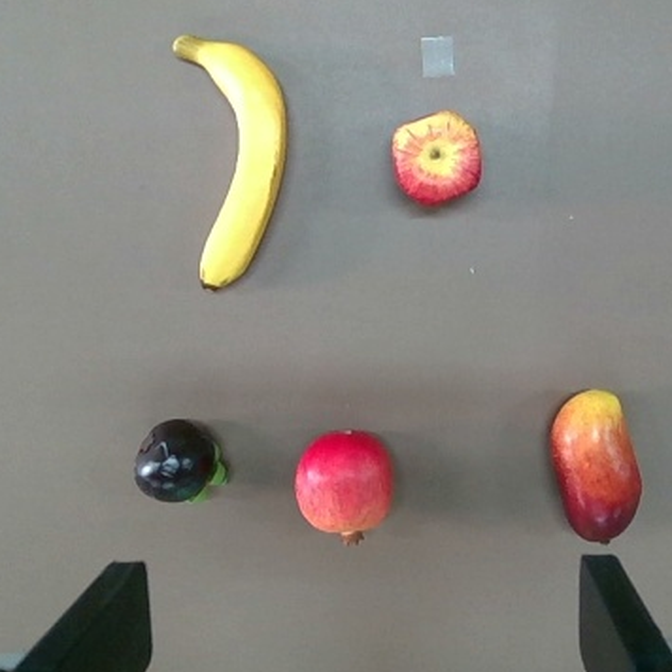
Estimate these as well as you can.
Once the picture is given a quarter turn to the right, is the small dark purple fruit at column 180, row 465 positioned higher or lower than the red apple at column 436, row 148?
Options: lower | higher
higher
If I put my fingers on the right side of the red apple, from the camera's view, are they between the red apple and the small dark purple fruit at column 180, row 465?
Options: no | yes
no
After a quarter turn clockwise of the image, which of the red apple or the small dark purple fruit at column 180, row 465 lies closer to the right edge?
Options: the red apple | the small dark purple fruit
the red apple
Scanning this photo from bottom to top, which do you reach first, the yellow banana or the small dark purple fruit at column 180, row 465?
Options: the small dark purple fruit | the yellow banana
the small dark purple fruit
Which image half, left or right, should the arm drop a lid in so it is on the other side from the yellow banana?
Options: left | right
right
